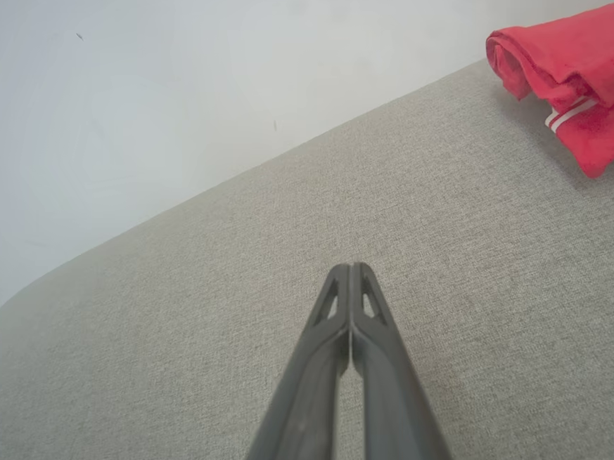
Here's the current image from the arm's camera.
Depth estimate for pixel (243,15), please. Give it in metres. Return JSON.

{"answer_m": 0.549}

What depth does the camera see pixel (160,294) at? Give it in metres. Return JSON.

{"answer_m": 0.309}

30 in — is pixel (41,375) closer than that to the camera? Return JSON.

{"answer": true}

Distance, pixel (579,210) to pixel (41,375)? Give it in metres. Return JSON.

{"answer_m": 0.423}

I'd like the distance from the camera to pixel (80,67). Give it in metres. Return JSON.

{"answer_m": 0.602}

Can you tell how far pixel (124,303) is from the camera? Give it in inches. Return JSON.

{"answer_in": 13.0}

